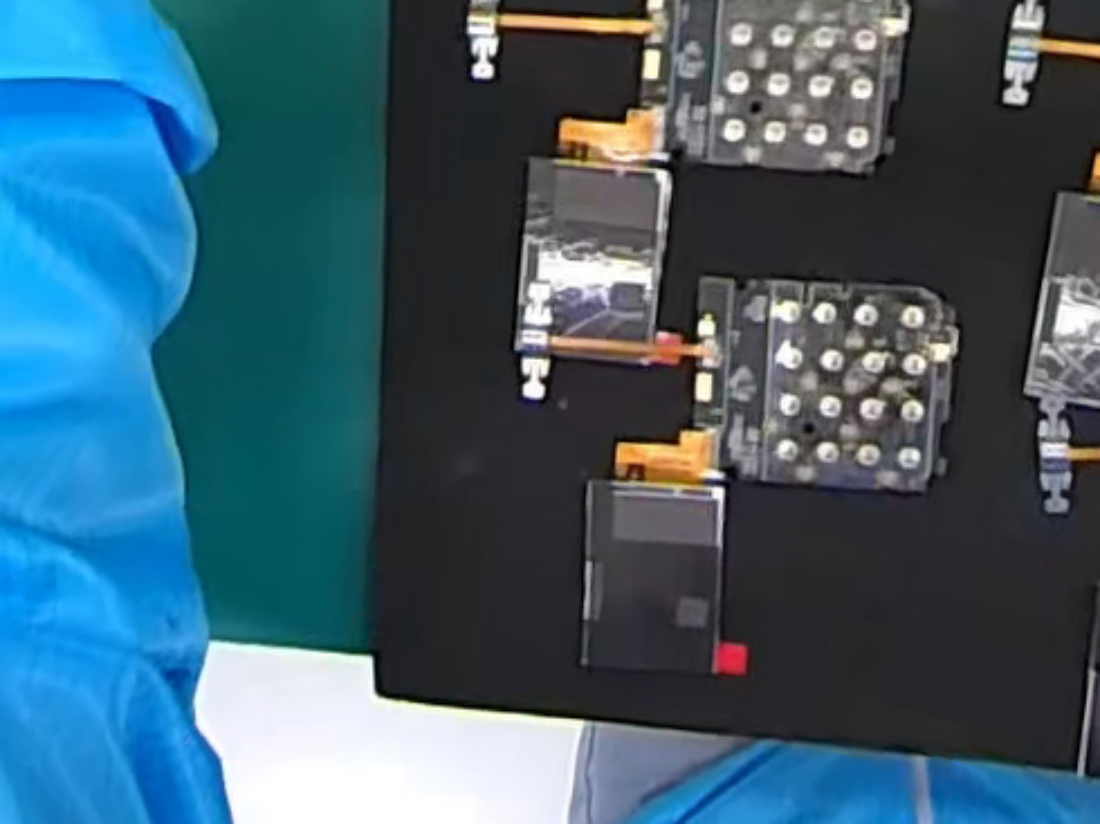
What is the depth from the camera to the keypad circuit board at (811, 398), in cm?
42.8
